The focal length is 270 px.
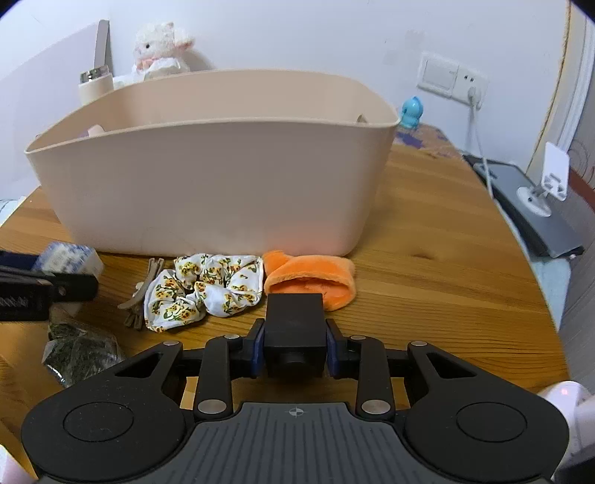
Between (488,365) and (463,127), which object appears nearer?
(488,365)

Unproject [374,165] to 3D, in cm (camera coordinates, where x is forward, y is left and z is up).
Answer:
(15.3, -4.6, 5.6)

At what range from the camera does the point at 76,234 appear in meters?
0.19

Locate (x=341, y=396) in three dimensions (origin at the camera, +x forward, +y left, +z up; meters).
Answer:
(0.150, -0.027, -0.081)

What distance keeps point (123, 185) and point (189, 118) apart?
197 mm

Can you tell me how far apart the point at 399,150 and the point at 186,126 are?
37.8cm

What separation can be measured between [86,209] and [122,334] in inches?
3.87

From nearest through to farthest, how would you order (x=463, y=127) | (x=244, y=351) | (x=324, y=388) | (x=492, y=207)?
(x=244, y=351) → (x=324, y=388) → (x=492, y=207) → (x=463, y=127)

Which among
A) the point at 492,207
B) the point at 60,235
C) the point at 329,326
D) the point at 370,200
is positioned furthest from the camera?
the point at 492,207

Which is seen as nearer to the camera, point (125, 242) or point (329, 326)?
point (329, 326)

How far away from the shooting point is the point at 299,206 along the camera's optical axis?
0.551 ft

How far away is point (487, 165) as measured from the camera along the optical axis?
50.1 centimetres

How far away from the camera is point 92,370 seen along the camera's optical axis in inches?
4.94

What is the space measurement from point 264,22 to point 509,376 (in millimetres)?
703

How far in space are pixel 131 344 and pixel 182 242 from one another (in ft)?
0.27

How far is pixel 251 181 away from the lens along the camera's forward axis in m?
0.15

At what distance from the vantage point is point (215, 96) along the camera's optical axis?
0.28 meters

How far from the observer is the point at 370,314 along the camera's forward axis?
19.3cm

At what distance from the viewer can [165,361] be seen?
75mm

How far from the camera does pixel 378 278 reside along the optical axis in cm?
21.6

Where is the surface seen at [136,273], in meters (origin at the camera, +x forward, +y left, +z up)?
(0.202, 0.132, -0.011)

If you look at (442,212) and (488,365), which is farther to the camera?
(442,212)

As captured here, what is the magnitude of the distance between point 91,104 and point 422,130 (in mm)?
591
